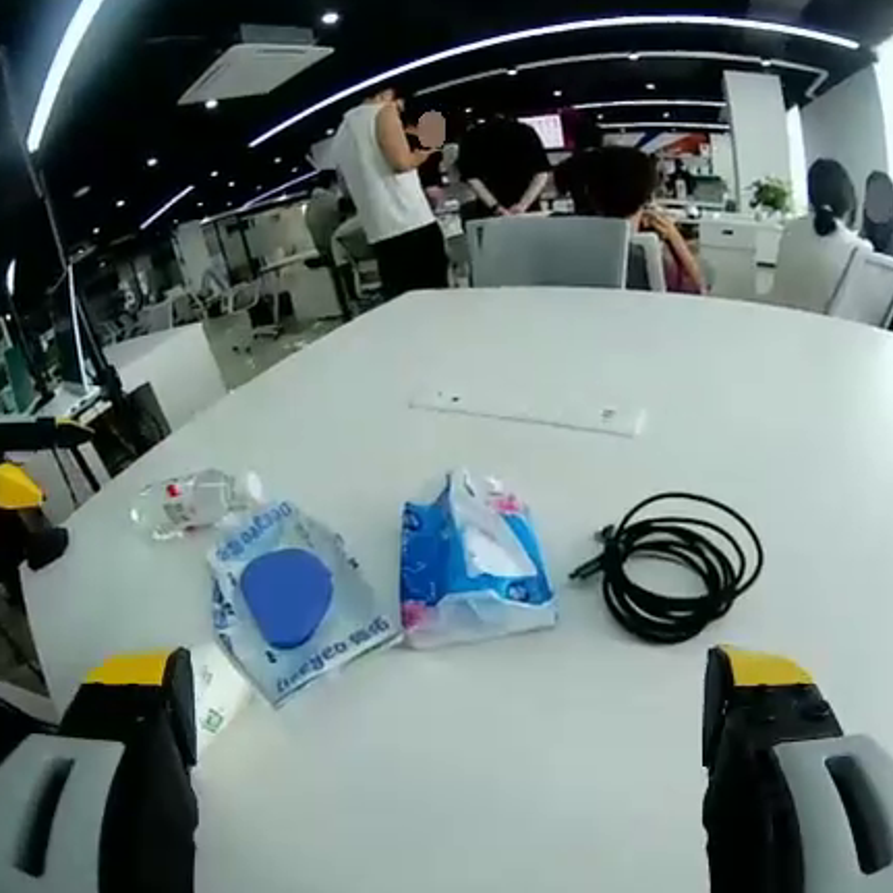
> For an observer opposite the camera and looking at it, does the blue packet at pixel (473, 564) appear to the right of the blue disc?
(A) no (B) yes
A
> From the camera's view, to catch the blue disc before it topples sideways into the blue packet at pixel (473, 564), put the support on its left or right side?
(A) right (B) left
A
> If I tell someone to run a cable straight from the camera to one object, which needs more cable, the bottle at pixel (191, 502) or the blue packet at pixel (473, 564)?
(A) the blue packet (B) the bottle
B
